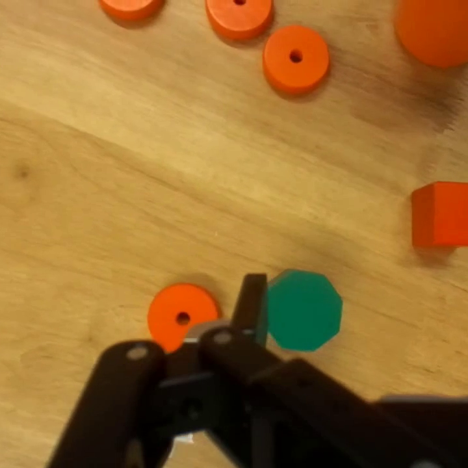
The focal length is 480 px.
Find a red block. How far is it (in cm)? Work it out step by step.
Location: (456, 215)
Edges: (448, 181), (448, 247)
Size in pixels = 247 - 181 = 66 px
Real size ≈ 3.3 cm
Distance from the camera = focal length · real size / size in pixels = 480 · 3.3 / 66 = 24.0 cm
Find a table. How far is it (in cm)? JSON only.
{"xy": [80, 182], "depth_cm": 25.3}
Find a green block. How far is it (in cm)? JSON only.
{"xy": [305, 311], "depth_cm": 22.4}
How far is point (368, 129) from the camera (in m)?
0.274
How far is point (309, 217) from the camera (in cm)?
26.7
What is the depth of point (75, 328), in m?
0.249
